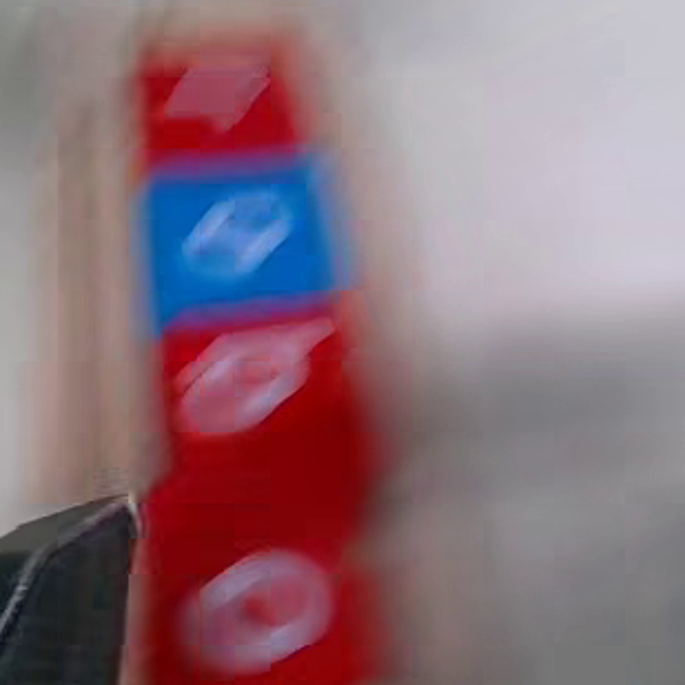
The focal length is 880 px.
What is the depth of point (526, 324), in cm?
15.0
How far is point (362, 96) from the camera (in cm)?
17.0
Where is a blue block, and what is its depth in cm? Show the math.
Pixel: (240, 240)
Opposite edges: (147, 253), (333, 225)
Size in pixels = sqrt((333 - 147)^2 + (253 - 225)^2) = 188 px
Real size: about 3.2 cm
Distance from the camera = focal length * real size / size in pixels = 880 * 3.2 / 188 = 15.0 cm
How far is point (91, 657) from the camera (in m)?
0.083
